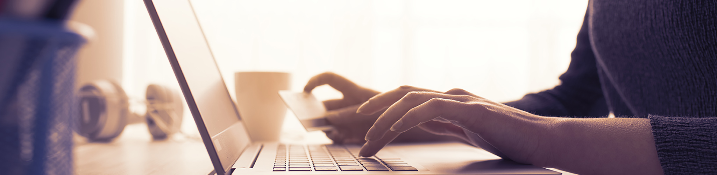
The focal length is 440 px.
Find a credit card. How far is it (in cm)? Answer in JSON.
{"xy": [307, 110], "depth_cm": 60.1}
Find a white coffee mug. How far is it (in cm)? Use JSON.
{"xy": [262, 103], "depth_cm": 65.4}
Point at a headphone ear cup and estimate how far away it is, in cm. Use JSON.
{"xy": [102, 110], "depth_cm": 61.9}
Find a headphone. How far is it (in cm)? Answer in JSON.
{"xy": [118, 112], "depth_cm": 64.9}
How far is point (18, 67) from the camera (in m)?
0.212
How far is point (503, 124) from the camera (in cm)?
40.6
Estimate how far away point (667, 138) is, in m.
0.368
